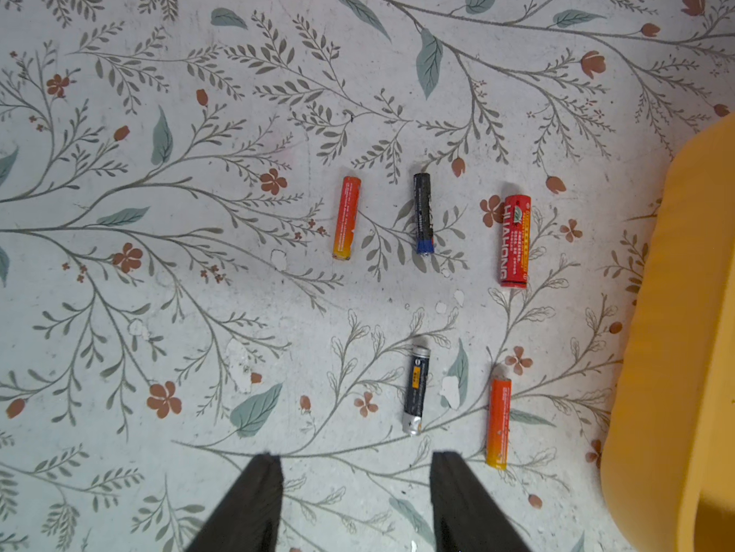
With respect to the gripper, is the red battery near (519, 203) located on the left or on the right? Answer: right
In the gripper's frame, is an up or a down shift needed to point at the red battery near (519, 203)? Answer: up
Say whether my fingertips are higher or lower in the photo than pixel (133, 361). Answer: lower
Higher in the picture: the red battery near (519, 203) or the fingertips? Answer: the red battery near (519, 203)
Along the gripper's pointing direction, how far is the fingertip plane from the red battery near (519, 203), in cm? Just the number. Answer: 13.1
